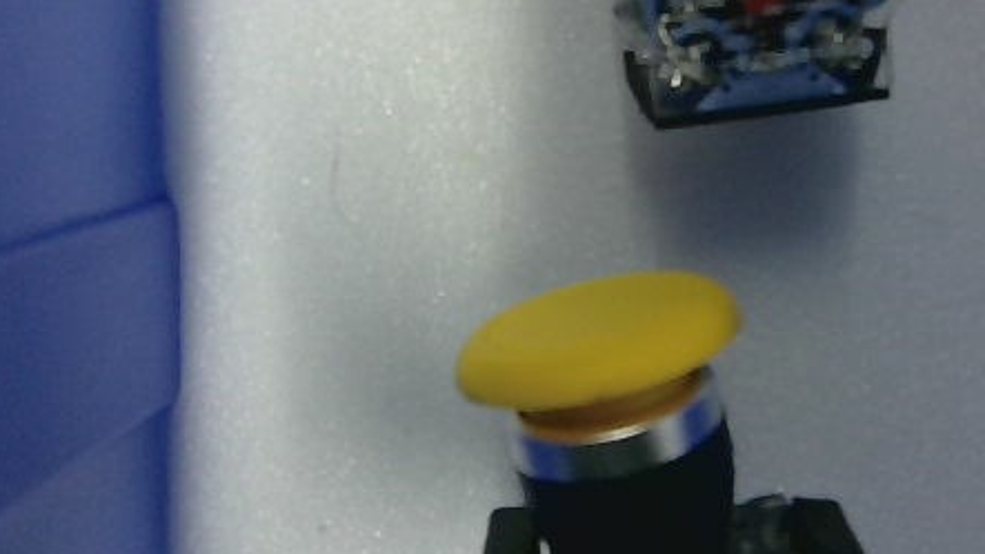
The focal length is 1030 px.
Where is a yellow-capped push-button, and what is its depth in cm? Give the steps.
Position in the image: (605, 339)
Endpoints: (458, 369), (739, 313)
Size in the image = sqrt((739 - 458)^2 + (369 - 313)^2) = 287 px
Actual size ≈ 4.1 cm
Depth = focal length * actual size / size in the image = 1030 * 4.1 / 287 = 14.7 cm
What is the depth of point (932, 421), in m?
0.175
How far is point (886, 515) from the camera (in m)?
0.177
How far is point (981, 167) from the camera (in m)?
0.170
